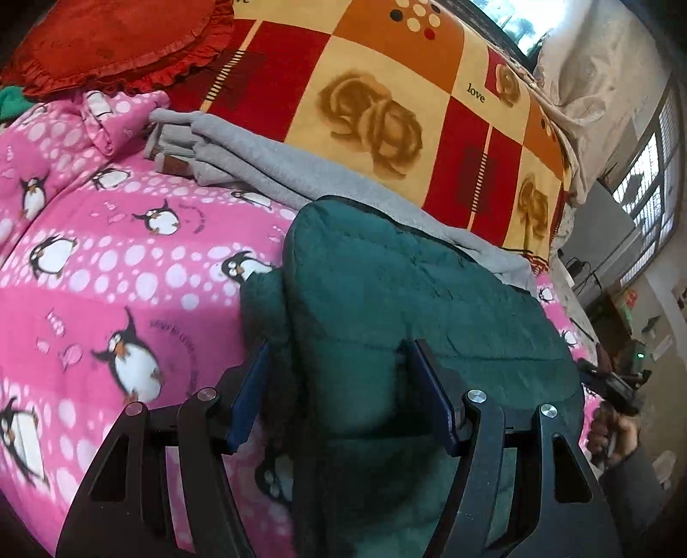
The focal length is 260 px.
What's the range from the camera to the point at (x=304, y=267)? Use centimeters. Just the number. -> 14.2
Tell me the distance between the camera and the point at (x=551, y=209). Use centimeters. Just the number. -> 59.5
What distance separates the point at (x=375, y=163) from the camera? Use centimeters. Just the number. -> 40.9
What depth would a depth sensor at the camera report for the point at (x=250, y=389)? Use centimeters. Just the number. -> 8.3
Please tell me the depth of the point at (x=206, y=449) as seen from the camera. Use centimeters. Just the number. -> 5.2
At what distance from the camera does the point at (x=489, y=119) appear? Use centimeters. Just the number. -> 44.7
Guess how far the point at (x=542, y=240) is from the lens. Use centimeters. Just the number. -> 59.8
